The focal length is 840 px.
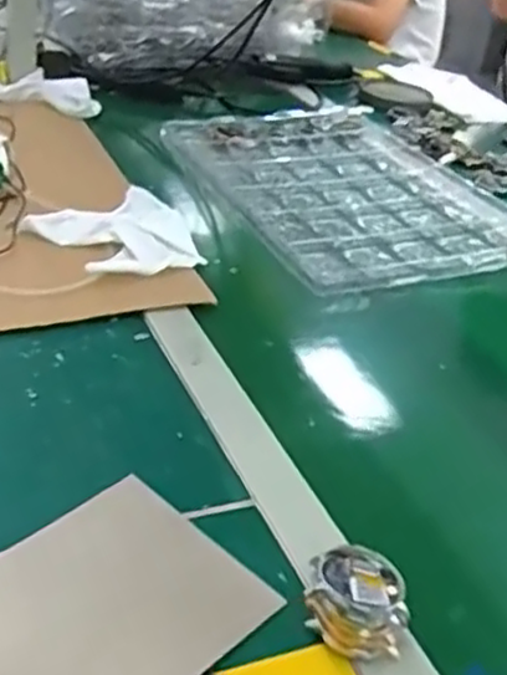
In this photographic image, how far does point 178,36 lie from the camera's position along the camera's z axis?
1306mm

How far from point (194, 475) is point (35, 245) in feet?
1.07

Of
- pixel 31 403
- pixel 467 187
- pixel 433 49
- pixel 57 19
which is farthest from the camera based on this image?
pixel 433 49

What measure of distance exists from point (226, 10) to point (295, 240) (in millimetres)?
644

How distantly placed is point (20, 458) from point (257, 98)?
87.8 cm

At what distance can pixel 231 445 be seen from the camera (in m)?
0.62

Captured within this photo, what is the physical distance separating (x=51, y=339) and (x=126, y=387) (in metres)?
0.09

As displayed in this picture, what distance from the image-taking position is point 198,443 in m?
0.60

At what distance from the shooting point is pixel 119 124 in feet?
4.23

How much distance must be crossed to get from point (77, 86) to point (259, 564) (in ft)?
2.81

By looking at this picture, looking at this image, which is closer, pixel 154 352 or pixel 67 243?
pixel 154 352

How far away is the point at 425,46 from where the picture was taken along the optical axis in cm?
195.2

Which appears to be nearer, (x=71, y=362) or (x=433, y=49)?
(x=71, y=362)

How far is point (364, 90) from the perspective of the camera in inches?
54.06

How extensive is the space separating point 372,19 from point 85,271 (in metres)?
1.21

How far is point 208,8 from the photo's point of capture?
1317mm

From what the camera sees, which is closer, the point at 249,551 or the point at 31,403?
the point at 249,551

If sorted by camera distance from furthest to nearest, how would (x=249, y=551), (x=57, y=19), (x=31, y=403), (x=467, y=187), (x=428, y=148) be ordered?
1. (x=57, y=19)
2. (x=428, y=148)
3. (x=467, y=187)
4. (x=31, y=403)
5. (x=249, y=551)

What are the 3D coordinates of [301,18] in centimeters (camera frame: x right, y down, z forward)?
(7.9, -51.6, 132.1)

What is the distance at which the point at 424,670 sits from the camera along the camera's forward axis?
0.48 metres

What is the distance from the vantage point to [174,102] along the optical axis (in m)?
1.27

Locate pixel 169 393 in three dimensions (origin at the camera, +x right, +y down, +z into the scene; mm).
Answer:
(-64, 41, 638)

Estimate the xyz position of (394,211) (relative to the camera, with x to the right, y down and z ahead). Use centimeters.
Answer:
(15.8, -14.3, 96.0)
